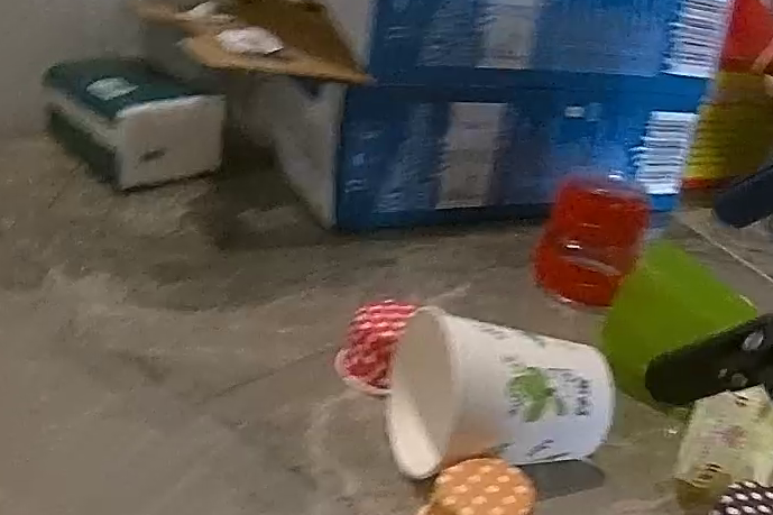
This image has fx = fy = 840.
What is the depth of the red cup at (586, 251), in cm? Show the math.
Physical size ~ 8.2 cm
Endpoints: (567, 303), (615, 178)
Size in pixels = sqrt((615 - 567)**2 + (303 - 178)**2) = 134 px
Depth = focal length * physical size / size in pixels = 840 * 8.2 / 134 = 51.4 cm
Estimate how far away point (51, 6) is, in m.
0.615
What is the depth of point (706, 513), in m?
0.348
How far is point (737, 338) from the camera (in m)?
0.225
